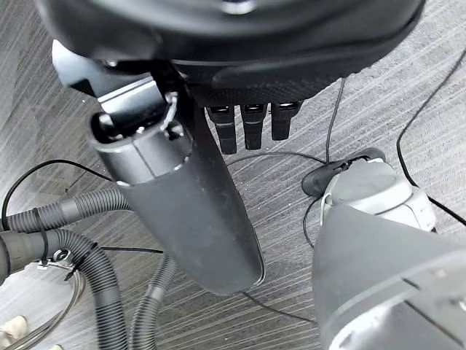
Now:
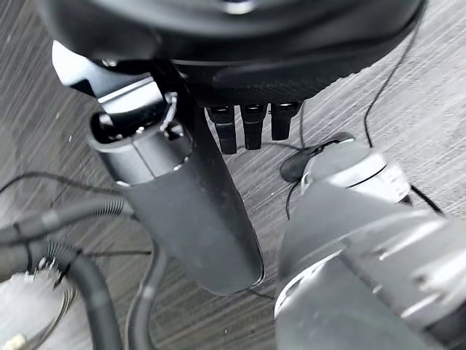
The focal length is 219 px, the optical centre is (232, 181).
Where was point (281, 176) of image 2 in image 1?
[301, 188]
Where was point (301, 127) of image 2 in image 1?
[328, 140]
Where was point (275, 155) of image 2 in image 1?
[297, 166]
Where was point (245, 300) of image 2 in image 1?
[250, 309]
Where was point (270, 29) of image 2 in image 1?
on the gripper
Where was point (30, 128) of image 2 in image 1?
[54, 113]
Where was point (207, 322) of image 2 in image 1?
[207, 327]
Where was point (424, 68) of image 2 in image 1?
out of view
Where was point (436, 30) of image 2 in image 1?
out of view
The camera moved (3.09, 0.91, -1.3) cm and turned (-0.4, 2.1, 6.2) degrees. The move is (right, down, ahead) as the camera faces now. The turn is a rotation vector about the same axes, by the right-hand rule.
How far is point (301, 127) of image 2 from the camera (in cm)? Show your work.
Match in image 1: (328, 140)
Lens distortion: small
Corrected for the turn = (328, 140) rotated by (0.4, -2.1, -6.2) degrees = (314, 129)
Disparity in x = 314 - 301 = 13 px
Pixels from centre = 314 - 232 = 82 px
Depth = (focal length * move right - pixels from centre * move ahead) / disparity = (219 * 3.09 - 82 * (-1.3)) / 13 = (676.71 - (-106.6)) / 13 = 783.31 / 13 = 60.3 cm
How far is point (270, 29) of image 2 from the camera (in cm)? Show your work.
Match in image 1: it moves with the camera, so can't triangulate
Depth: about 4.4 cm
